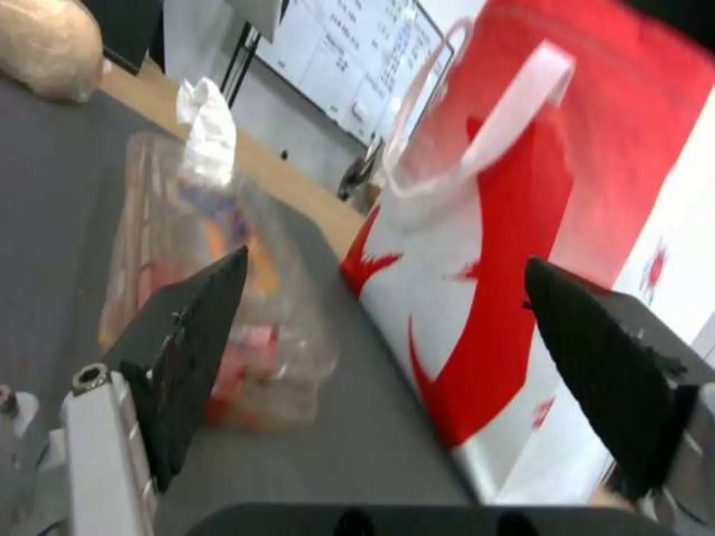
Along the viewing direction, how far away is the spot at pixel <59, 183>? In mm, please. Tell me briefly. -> Along the camera's viewing axis, the spot at pixel <59, 183> is 221 millimeters out.
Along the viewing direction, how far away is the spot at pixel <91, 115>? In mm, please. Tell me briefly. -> Along the camera's viewing axis, the spot at pixel <91, 115> is 314 millimeters out.
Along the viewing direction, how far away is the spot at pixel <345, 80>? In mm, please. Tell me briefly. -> Along the camera's viewing axis, the spot at pixel <345, 80> is 2849 millimeters out.
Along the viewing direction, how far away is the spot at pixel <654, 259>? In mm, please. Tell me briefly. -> Along the camera's viewing axis, the spot at pixel <654, 259> is 236 millimeters out.
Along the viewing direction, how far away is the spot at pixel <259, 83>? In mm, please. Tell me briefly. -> Along the camera's viewing axis, the spot at pixel <259, 83> is 2730 millimeters out.
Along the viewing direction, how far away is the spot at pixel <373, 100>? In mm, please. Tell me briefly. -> Along the camera's viewing axis, the spot at pixel <373, 100> is 3048 millimeters out.
